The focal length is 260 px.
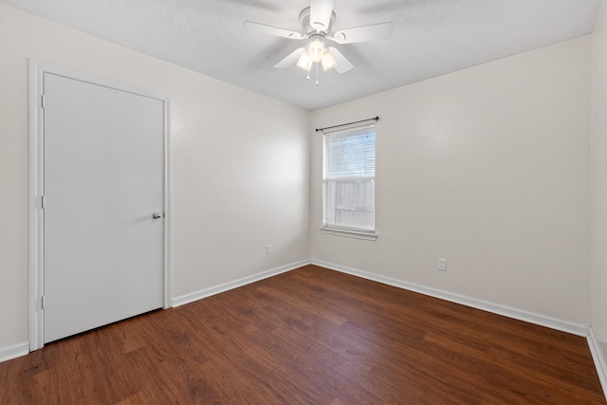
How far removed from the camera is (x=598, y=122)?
1835 millimetres

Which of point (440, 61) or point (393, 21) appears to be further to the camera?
point (440, 61)

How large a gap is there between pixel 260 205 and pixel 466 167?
242 centimetres

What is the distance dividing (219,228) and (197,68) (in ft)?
5.67

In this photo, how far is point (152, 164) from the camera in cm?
245

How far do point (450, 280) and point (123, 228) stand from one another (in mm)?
3296

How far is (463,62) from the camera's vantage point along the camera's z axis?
8.18 feet

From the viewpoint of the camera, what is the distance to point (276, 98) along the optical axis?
3500 mm

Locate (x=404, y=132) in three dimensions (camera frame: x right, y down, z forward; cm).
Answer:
(121, -84, 307)

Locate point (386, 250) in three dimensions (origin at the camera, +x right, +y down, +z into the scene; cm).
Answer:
(106, 62, 327)

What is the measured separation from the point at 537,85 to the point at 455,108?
64cm

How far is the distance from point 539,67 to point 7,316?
4.63 metres

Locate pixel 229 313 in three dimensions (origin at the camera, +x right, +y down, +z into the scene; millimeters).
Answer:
(-722, 1076, 2480)

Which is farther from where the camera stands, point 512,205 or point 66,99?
point 512,205

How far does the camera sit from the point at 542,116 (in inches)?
88.4

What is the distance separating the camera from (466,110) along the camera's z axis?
8.64 ft

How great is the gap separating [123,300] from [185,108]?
1.94 meters

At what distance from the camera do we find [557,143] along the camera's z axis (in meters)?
2.18

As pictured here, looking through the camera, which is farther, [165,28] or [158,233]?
[158,233]

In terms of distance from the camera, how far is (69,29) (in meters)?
2.01

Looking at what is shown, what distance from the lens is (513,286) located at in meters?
2.40
